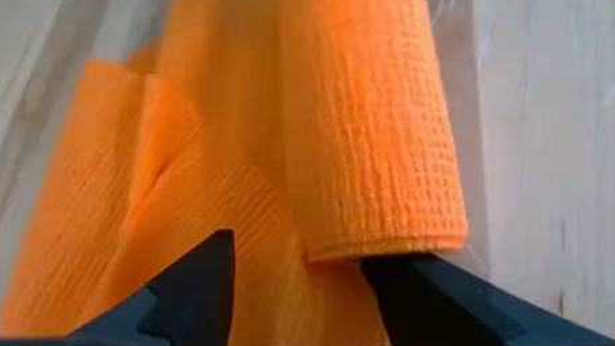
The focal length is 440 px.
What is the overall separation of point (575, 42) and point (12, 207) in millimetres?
191

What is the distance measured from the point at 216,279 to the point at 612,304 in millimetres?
87

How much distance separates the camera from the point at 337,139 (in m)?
0.096

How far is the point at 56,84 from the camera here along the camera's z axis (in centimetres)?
17.2

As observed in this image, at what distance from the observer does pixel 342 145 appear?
95 millimetres

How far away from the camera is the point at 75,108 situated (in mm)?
152

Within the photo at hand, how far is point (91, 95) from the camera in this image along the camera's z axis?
154mm

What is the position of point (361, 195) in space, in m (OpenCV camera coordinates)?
(0.011, 0.005, 0.092)

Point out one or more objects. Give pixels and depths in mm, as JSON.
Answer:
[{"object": "loose strip", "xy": [164, 184], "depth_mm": 131}]

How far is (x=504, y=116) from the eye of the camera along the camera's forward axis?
0.415 feet

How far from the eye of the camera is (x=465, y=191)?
12.0cm

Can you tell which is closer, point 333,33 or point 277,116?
point 333,33

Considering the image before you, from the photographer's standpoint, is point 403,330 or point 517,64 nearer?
point 403,330

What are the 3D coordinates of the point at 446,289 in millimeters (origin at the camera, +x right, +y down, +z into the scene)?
(23, 20, 75)

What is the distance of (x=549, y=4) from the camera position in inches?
5.46

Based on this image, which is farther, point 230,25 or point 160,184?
point 230,25

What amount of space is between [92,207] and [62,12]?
114 mm

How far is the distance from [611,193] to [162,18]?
16.2 centimetres
